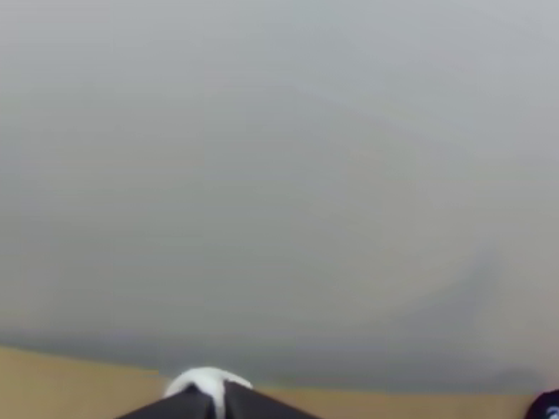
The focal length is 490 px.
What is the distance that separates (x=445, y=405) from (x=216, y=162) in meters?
0.517

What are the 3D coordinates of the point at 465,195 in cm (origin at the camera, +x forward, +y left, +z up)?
(58.6, -23.2, 2.2)

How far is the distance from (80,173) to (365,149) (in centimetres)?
29.4

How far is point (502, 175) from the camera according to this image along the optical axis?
23.04 inches

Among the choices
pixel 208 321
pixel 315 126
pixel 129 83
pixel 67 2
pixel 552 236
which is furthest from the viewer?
pixel 552 236

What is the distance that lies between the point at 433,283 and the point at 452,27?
0.337 m

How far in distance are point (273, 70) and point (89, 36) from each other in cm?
17.3

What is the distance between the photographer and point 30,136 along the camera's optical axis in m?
0.422

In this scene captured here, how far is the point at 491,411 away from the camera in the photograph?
71.9 centimetres

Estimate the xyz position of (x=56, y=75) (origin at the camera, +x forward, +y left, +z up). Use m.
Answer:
(0.403, 0.197, 0.127)

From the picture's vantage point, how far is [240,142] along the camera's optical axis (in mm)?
485

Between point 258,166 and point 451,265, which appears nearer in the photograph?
point 258,166

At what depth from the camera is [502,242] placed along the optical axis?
2.110ft

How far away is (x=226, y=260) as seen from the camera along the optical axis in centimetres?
54.7

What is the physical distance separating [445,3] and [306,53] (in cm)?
16.0

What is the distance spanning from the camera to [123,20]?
0.398 metres

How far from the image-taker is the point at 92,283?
1.687ft

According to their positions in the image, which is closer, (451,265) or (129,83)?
(129,83)

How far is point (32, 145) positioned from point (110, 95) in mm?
91

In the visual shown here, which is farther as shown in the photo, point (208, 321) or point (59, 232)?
point (208, 321)

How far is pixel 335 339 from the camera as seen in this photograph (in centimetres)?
64.6

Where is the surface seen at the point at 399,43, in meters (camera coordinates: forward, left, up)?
(0.472, -0.124, 0.169)

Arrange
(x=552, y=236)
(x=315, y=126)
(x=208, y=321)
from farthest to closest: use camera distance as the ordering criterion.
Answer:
(x=552, y=236) > (x=208, y=321) > (x=315, y=126)
